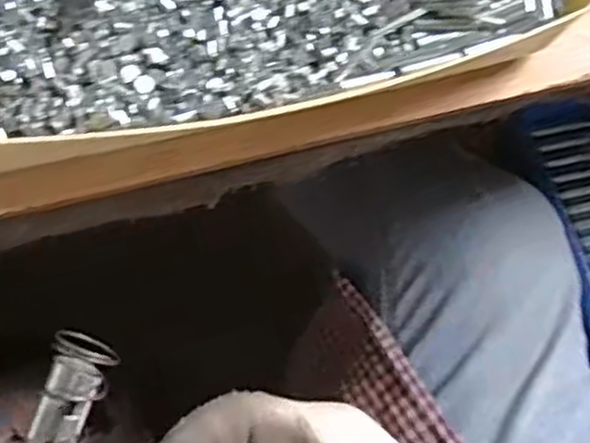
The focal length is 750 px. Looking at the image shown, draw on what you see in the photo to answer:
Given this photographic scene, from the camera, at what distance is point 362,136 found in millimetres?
354

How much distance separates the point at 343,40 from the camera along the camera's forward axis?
1.063ft

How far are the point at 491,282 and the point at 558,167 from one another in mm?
154

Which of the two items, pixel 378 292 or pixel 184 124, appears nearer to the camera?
pixel 184 124

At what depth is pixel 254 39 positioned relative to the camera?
31.4cm

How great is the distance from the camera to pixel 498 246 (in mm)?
489

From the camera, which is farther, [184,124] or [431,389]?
[431,389]

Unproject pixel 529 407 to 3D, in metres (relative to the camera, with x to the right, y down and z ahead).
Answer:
(0.125, 0.099, 0.451)

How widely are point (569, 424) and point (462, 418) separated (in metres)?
0.059

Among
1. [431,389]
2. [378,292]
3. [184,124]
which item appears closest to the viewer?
[184,124]

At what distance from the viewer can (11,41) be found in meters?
0.281

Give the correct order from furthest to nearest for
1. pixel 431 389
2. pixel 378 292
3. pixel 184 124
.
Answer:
pixel 378 292, pixel 431 389, pixel 184 124

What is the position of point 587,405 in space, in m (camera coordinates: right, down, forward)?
(0.168, 0.104, 0.487)

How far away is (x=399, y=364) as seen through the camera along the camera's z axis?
478 millimetres

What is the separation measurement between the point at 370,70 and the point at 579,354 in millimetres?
266

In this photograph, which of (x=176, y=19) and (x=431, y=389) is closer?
(x=176, y=19)

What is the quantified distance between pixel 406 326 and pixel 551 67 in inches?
7.38

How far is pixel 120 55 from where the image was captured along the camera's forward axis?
29.1 centimetres

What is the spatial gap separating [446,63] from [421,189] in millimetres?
198

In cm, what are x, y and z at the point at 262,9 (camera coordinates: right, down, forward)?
(-1.4, -9.3, 32.0)

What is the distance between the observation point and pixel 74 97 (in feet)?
0.933

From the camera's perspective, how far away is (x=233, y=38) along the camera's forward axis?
0.309 m

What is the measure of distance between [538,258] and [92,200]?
0.949 feet
